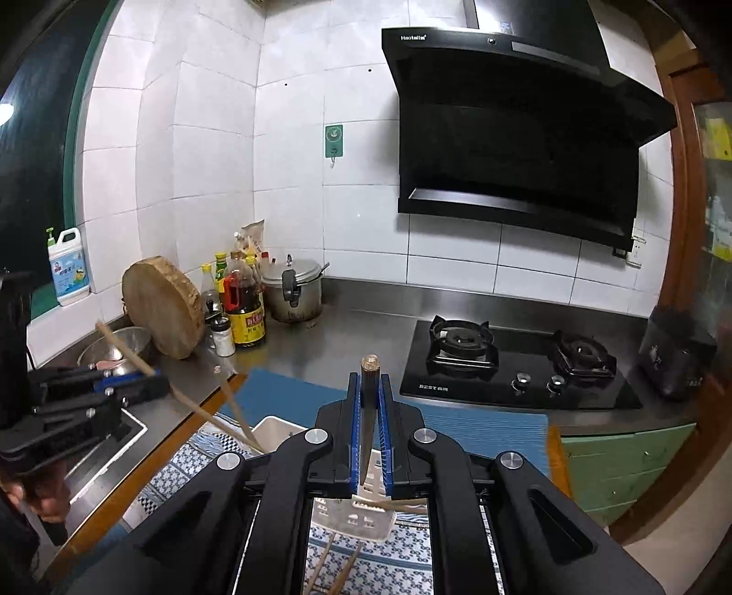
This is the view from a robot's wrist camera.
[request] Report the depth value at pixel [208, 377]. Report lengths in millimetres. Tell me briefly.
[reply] Relative to the camera, pixel [208, 377] sits at a depth of 665 mm.
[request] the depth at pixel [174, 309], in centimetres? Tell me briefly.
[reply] The range from the camera to pixel [174, 309] is 64.5 cm.
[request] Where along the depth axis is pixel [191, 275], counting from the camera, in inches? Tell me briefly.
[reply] Seen from the camera, pixel [191, 275] lies at a depth of 31.9 in.
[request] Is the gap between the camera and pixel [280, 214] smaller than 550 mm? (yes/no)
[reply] No
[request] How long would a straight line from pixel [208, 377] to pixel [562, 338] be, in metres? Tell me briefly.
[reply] Pixel [208, 377] and pixel [562, 338] are 1.088 m apart.
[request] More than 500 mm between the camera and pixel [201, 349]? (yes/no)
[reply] Yes
